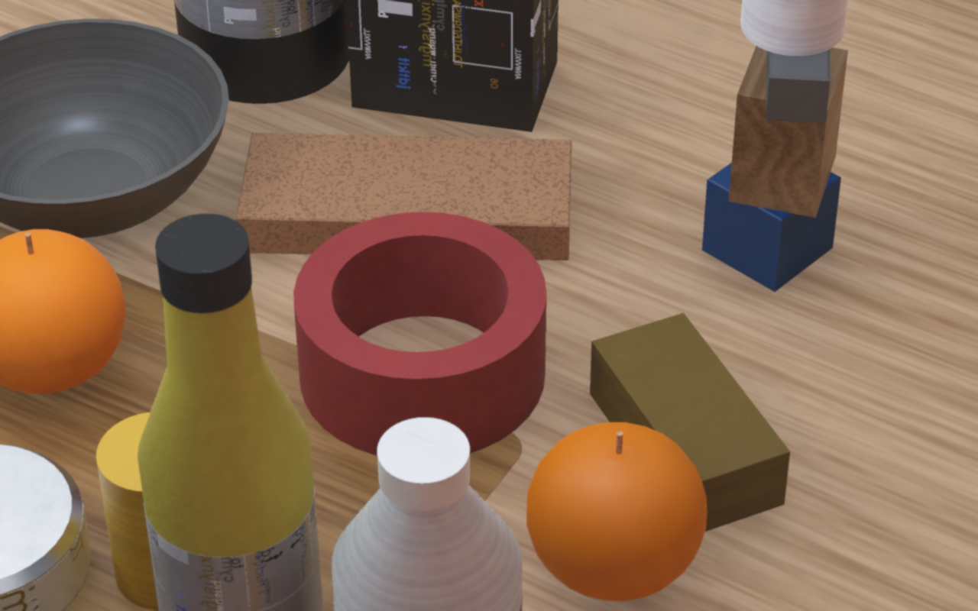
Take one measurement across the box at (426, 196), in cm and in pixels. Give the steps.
Real size ≈ 15.4 cm
Endpoints: (240, 192), (570, 200)
Size in pixels = √((570 − 240)² + (200 − 192)²) = 330 px
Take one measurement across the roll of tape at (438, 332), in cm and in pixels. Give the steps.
Real size ≈ 10.6 cm
Endpoints: (297, 337), (546, 329)
Size in pixels = √((546 − 297)² + (337 − 329)²) = 249 px
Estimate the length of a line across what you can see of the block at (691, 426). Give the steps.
Real size ≈ 10.0 cm
Endpoints: (619, 332), (758, 513)
Size in pixels = √((758 − 619)² + (513 − 332)²) = 228 px
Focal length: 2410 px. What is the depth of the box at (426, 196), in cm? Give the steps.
Depth = focal length × real size ÷ size in pixels = 2410 × 15.4 ÷ 330 = 112.5 cm
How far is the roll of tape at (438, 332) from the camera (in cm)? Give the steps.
Depth = focal length × real size ÷ size in pixels = 2410 × 10.6 ÷ 249 = 102.6 cm
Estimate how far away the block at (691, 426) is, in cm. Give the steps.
Depth = focal length × real size ÷ size in pixels = 2410 × 10.0 ÷ 228 = 105.7 cm
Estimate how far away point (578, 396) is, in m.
1.053
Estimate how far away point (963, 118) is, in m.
1.203
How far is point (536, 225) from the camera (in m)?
1.108
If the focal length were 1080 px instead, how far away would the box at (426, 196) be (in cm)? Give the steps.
Depth = focal length × real size ÷ size in pixels = 1080 × 15.4 ÷ 330 = 50.4 cm
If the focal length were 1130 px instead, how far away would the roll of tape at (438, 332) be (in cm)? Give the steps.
Depth = focal length × real size ÷ size in pixels = 1130 × 10.6 ÷ 249 = 48.1 cm
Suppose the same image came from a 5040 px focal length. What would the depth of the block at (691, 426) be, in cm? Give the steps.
Depth = focal length × real size ÷ size in pixels = 5040 × 10.0 ÷ 228 = 221.1 cm
